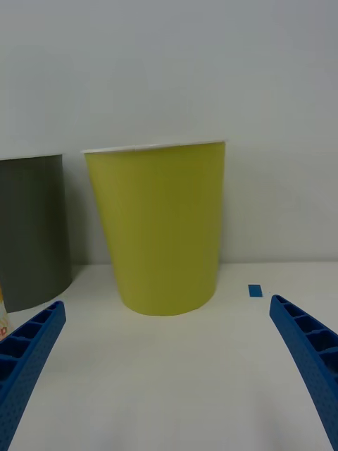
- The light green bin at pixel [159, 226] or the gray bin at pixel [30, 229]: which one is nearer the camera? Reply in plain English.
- The light green bin is closer.
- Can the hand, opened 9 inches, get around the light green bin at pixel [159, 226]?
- Yes.
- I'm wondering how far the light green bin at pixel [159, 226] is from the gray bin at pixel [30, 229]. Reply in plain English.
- It's about 8.0 inches.
